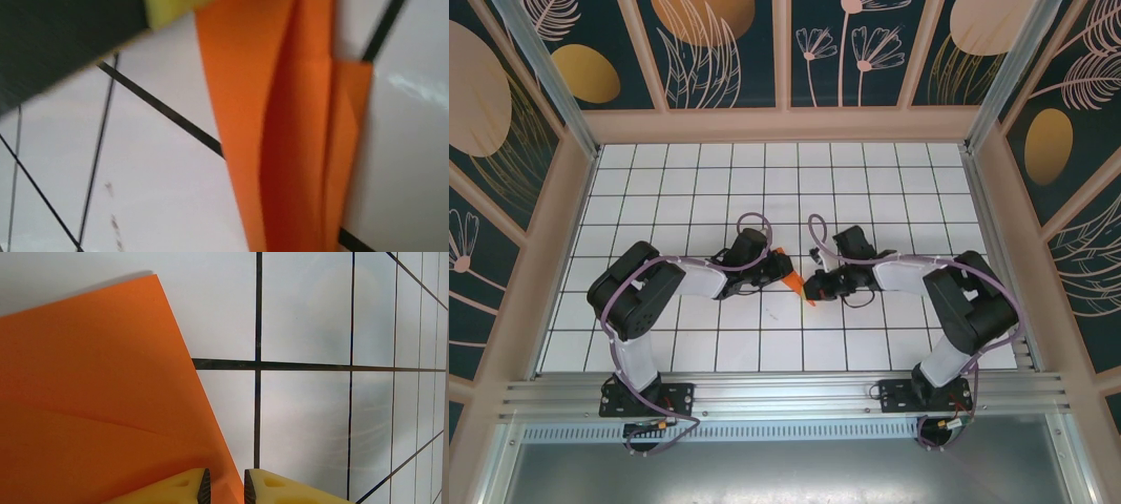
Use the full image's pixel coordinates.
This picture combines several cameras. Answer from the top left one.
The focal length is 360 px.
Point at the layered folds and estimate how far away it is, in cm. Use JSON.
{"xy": [291, 155], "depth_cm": 9.7}
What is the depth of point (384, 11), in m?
0.079
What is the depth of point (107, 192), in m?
0.172
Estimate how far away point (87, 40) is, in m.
0.062
